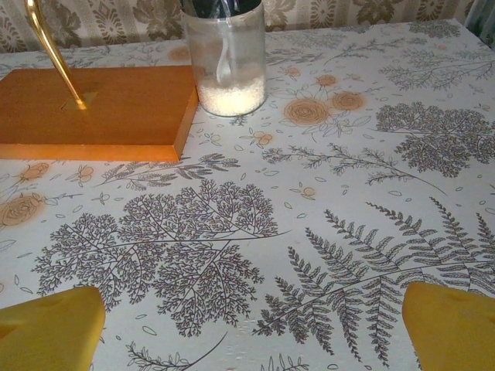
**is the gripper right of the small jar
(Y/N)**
Y

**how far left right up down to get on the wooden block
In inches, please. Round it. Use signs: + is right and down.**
(-5, -1)

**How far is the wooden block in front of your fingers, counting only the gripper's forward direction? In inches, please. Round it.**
8

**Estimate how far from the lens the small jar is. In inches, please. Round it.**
10

